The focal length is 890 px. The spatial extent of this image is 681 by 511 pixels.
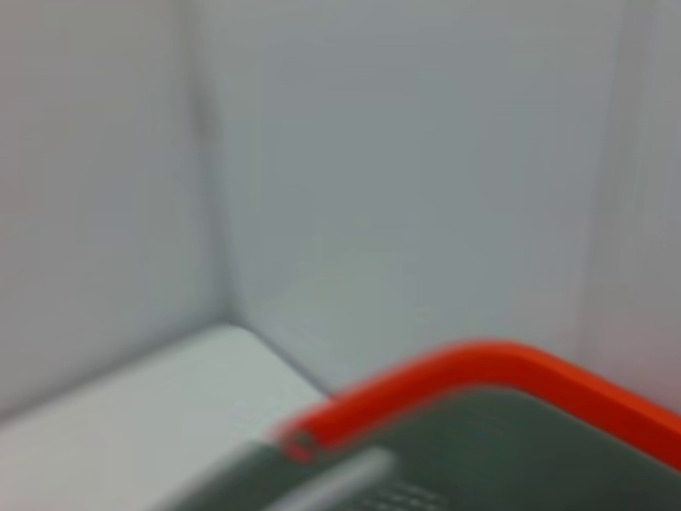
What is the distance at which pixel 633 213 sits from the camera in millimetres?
382

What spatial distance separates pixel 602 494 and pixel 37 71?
1.525 ft

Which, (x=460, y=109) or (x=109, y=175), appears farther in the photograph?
(x=109, y=175)

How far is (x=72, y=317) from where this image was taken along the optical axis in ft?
2.404

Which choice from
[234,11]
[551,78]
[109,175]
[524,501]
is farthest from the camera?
[109,175]

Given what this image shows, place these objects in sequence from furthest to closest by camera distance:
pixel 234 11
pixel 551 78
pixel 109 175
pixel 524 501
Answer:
pixel 109 175 > pixel 234 11 > pixel 524 501 > pixel 551 78

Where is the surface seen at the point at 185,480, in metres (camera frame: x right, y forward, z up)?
(-0.109, 0.623, -0.159)

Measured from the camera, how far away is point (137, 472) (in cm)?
63.5

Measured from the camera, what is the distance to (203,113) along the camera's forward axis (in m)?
0.677

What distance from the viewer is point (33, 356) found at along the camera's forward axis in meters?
0.726

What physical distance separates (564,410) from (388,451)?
93mm

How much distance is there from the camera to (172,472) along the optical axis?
0.632m

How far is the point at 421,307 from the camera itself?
535mm

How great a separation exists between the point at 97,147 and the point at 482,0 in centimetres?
37.0

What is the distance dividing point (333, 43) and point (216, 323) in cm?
36.6

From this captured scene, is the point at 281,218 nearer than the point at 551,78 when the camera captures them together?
No

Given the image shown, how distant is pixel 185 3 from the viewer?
0.630 metres

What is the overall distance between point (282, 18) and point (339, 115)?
6.9 centimetres

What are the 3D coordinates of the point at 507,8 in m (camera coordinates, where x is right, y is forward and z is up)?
(0.073, 0.399, 0.109)

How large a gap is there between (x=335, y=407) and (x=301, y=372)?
0.981ft

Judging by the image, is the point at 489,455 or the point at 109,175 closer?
the point at 489,455

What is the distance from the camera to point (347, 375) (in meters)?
0.658

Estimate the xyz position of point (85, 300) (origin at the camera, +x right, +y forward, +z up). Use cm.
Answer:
(-21.0, 73.3, -3.7)
